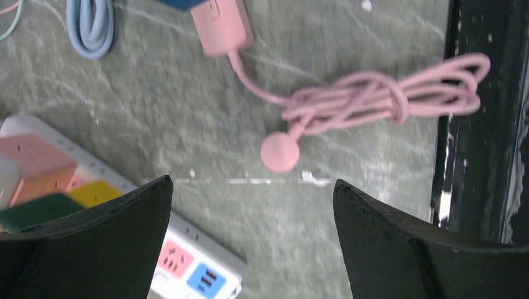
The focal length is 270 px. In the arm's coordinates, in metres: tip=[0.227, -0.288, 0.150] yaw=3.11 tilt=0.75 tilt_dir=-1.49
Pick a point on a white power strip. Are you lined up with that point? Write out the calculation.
White power strip: at (199, 271)
Where the gripper would land, going straight down: (269, 153)
Gap right in the image: about -0.075 m
Gap up in the image: about -0.130 m
Image right, in the arm's axes = (cos(yaw), sin(yaw)) = (cos(3.11), sin(3.11)) = (-1.000, 0.032)
Image up, in the arm's axes = (-sin(yaw), cos(yaw)) = (-0.032, -1.000)
Move = gap right * image right + gap up * image up = -0.075 * (-1.000, 0.032) + (-0.130) * (-0.032, -1.000) = (0.079, 0.128) m
New position = tip + move = (0.227, -0.288) + (0.079, 0.128) = (0.306, -0.160) m
Distance to move = sqrt(0.079^2 + 0.128^2) = 0.150 m
Lined up (within 0.02 m)? 0.150 >= 0.02, so no
